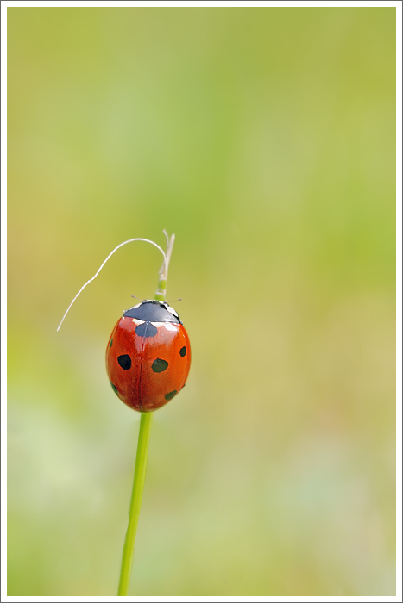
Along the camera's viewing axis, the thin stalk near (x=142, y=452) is 1.6 inches out.
